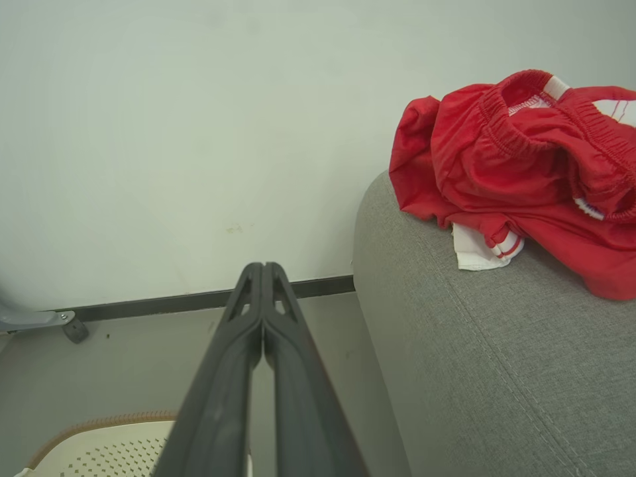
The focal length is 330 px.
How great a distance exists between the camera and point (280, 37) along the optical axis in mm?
491

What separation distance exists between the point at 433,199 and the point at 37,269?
82.7 cm

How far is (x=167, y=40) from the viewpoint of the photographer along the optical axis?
1.568 feet

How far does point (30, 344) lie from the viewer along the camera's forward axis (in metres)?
0.707

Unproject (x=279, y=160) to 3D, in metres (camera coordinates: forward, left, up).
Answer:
(0.588, 0.067, 0.137)

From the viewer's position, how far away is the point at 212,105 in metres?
0.531

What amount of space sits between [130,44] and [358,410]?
0.674 meters

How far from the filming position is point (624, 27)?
51.3 centimetres

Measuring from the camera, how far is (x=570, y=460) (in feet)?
0.605

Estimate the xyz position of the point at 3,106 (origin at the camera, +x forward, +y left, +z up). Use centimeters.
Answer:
(49.6, 52.7, 22.7)

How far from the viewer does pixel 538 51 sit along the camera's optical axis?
0.526m

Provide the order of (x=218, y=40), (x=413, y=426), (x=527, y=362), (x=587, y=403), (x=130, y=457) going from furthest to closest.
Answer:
(x=218, y=40), (x=130, y=457), (x=413, y=426), (x=527, y=362), (x=587, y=403)

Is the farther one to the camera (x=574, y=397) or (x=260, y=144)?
(x=260, y=144)

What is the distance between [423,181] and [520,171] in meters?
0.126

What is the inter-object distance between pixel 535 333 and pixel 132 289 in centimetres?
75.9

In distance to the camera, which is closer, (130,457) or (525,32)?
(130,457)

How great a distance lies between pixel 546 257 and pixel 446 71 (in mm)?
367

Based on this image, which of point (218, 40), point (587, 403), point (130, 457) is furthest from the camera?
point (218, 40)

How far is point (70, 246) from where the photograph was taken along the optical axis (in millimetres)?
646

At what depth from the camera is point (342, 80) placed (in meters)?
0.528

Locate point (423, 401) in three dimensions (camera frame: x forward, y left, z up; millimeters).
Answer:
(309, -99, -153)

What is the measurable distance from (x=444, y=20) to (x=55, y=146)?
0.657 m

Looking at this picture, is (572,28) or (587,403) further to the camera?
(572,28)
